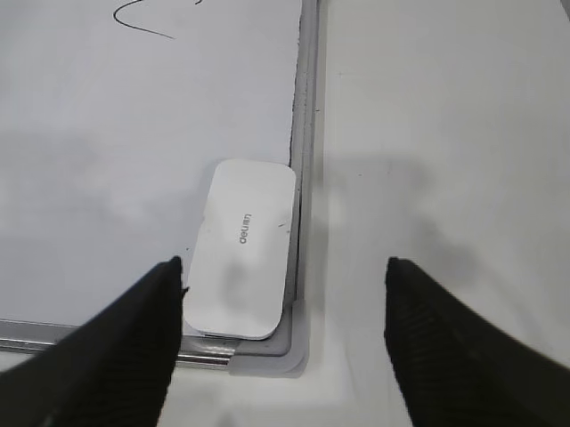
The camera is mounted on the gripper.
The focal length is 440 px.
Question: Figure out whether the white eraser at pixel (243, 247) lies left or right of the hand.
Answer: The answer is left.

Question: Forward gap along the gripper's axis between gripper tips and the white eraser at pixel (243, 247)?
Answer: Looks like 146 mm.

